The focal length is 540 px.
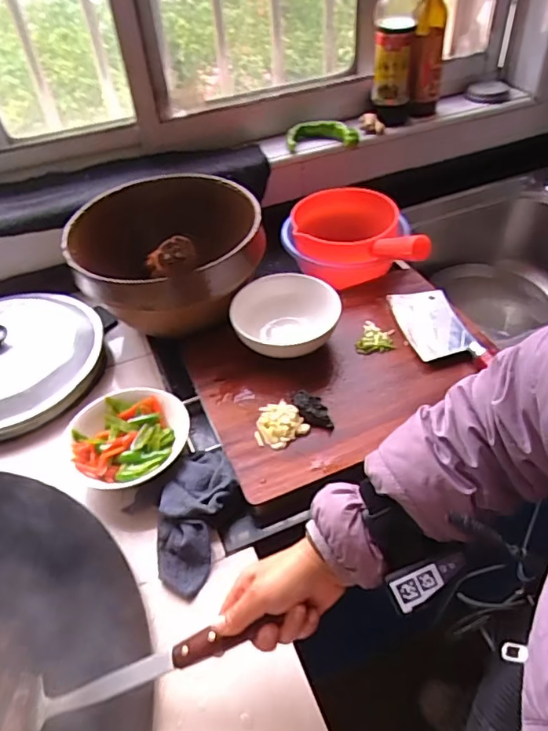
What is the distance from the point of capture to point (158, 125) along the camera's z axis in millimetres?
929

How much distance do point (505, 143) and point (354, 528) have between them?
3.264 ft

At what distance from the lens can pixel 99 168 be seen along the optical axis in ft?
3.037

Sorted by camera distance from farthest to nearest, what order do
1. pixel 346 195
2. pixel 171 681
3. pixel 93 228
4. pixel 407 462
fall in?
pixel 346 195
pixel 93 228
pixel 171 681
pixel 407 462

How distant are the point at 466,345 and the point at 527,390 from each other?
0.396 m

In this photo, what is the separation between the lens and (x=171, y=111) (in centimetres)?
92.5

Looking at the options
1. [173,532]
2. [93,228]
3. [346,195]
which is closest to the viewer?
[173,532]

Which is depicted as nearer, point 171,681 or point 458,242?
point 171,681

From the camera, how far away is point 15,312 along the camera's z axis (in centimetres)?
83.8

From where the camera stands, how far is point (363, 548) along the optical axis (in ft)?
1.361

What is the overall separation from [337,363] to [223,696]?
1.372ft

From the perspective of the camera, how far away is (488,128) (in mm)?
1079

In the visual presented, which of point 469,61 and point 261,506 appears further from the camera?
point 469,61

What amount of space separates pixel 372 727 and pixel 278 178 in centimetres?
108.9

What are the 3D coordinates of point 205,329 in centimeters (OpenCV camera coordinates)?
(-10.2, -5.3, 80.2)

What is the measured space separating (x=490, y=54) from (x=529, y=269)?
443 millimetres

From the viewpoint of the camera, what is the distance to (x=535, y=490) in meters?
0.382

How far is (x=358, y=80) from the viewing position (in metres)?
1.019

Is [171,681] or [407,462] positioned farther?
[171,681]

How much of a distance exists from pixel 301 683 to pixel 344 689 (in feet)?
2.496

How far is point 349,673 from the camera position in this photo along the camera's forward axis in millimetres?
1153

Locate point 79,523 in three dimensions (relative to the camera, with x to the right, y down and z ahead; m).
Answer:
(-0.216, 0.176, 0.600)

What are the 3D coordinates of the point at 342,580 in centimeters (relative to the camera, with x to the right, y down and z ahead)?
(5.6, 17.6, 43.9)
